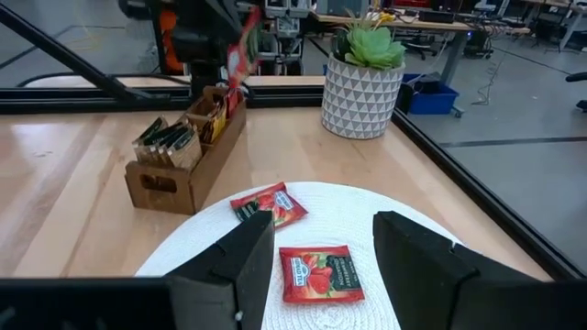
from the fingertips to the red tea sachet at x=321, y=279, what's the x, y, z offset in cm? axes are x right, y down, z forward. [1.5, 8.9, 17.5]
